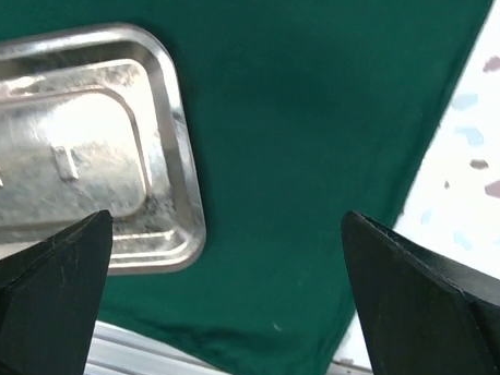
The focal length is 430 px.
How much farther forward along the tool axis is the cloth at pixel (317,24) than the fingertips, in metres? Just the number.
0.133
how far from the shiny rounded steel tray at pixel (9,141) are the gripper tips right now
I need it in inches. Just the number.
8.2
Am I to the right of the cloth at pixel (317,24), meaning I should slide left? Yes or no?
No
